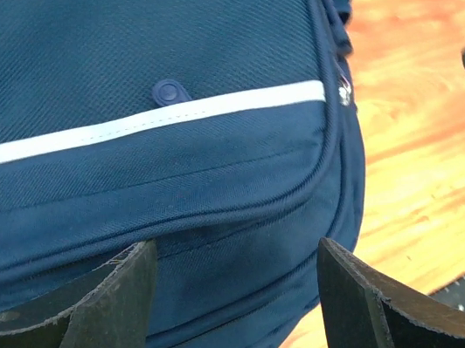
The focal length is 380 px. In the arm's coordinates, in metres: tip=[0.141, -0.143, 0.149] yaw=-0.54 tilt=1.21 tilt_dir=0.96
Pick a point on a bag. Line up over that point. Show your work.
Bag: at (95, 119)
Going straight down, the gripper lands at: (228, 254)
Offset right in the picture: about -0.061 m
Offset up in the picture: about 0.053 m
Picture right, in the arm's axes = (cos(yaw), sin(yaw)) = (cos(-0.54), sin(-0.54)) = (0.858, -0.514)
Picture up, in the arm's axes = (-sin(yaw), cos(yaw)) = (0.514, 0.858)
Move = offset right * picture right + offset up * picture up = -0.061 * (0.858, -0.514) + 0.053 * (0.514, 0.858) = (-0.025, 0.077) m
Target = tip + move = (0.141, -0.143) + (-0.025, 0.077) = (0.116, -0.066) m
Distance to move = sqrt((-0.025)^2 + 0.077^2) = 0.081 m
Lined up before the move (within 0.02 m)? 0.081 >= 0.02, so no
